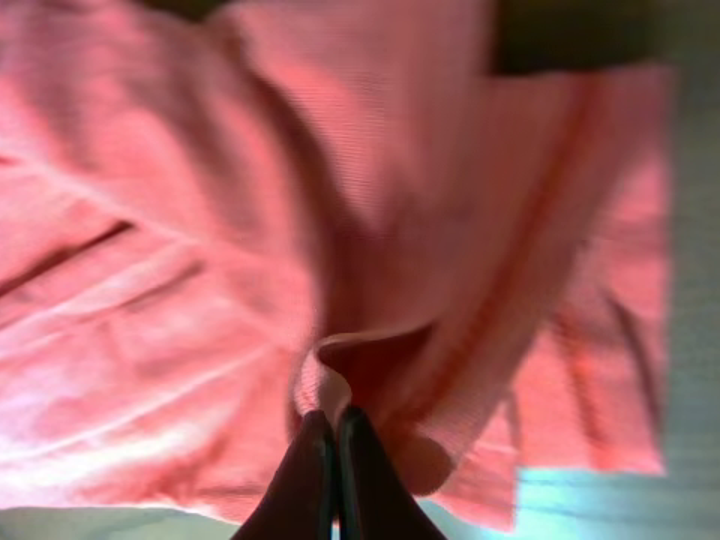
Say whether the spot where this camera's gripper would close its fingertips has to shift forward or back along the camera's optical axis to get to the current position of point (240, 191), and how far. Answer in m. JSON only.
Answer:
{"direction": "forward", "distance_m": 0.047}

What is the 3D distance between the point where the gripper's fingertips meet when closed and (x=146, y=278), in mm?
110

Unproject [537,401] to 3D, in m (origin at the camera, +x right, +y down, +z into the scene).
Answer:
(0.056, 0.041, 0.157)

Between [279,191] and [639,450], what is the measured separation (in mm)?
138

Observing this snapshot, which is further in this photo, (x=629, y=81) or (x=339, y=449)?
(x=629, y=81)

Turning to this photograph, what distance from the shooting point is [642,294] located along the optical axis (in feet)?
0.458

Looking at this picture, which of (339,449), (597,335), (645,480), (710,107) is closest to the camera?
(339,449)

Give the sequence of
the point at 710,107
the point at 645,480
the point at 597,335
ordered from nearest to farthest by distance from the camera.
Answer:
the point at 710,107 → the point at 597,335 → the point at 645,480

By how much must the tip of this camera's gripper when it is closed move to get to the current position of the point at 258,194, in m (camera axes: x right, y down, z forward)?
(-0.024, -0.057, 0.046)

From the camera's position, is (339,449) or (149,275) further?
(149,275)

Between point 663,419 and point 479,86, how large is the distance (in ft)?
0.382

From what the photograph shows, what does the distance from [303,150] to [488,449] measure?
114 millimetres

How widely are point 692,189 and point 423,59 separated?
0.075 m

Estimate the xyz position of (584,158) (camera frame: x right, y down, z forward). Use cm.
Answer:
(5.6, -2.8, 12.6)

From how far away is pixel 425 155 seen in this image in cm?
13.0

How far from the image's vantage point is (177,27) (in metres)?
0.134

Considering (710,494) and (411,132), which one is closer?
(411,132)

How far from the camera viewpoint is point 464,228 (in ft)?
0.434

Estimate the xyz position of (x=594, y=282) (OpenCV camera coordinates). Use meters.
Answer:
(0.066, 0.004, 0.141)

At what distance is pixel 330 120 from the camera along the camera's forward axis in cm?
13.1

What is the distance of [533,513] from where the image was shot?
0.185m

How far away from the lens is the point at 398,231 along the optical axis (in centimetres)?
13.6

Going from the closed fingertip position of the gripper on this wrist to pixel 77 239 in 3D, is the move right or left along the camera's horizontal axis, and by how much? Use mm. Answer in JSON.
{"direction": "left", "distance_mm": 99}

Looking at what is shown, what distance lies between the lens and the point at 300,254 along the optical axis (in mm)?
142

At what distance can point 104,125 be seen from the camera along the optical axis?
5.67 inches

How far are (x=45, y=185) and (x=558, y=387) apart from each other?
18.5cm
